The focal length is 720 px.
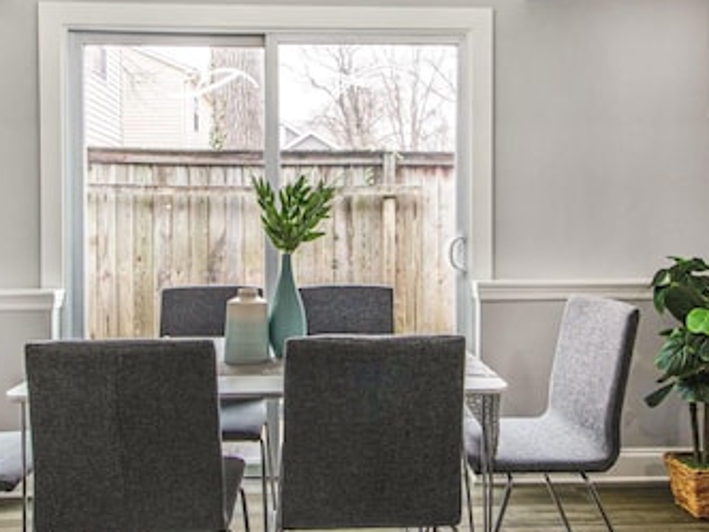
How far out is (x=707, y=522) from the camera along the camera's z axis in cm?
275

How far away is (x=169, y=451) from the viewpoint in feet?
5.15

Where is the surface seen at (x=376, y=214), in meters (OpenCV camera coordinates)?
(0.10, -0.23, 3.28)

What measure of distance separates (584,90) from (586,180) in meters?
0.40

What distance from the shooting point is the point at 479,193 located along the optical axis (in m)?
3.18

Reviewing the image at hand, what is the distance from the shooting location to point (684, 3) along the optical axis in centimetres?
325

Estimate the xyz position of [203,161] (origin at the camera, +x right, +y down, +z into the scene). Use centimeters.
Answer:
(-67, -47, 322)

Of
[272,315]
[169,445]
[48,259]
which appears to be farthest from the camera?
[48,259]

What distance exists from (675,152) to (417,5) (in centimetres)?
134

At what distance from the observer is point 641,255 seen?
3.27m

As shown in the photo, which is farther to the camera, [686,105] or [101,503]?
[686,105]

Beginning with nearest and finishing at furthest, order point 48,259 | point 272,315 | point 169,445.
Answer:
point 169,445, point 272,315, point 48,259

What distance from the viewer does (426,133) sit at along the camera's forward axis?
10.7 feet

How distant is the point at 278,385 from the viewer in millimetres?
1826

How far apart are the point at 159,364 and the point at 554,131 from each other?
2.29 metres

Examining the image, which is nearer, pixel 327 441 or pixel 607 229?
pixel 327 441

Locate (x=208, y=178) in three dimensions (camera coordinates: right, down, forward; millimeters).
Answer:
(-656, -392, 3221)

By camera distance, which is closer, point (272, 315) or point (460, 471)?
point (460, 471)

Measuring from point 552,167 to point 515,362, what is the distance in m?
0.88

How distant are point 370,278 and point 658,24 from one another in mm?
1723

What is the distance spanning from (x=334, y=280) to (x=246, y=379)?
4.74 feet

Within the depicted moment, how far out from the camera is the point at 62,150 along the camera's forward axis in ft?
10.1

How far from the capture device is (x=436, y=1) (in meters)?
3.16
